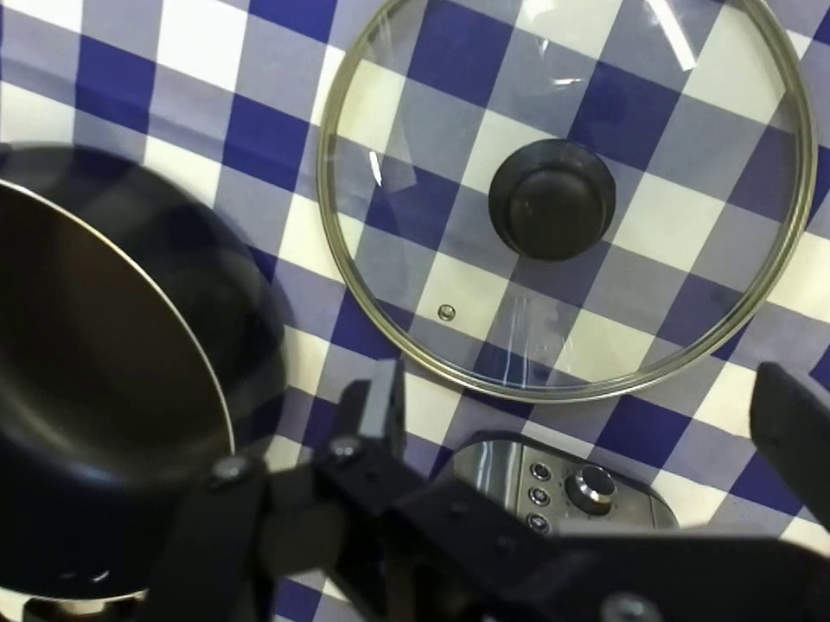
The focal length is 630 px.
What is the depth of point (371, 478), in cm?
10.8
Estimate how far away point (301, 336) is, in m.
0.389
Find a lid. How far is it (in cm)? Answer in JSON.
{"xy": [569, 149], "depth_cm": 28.8}
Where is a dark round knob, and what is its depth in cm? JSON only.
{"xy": [553, 187], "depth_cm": 27.8}
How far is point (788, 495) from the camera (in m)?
0.386
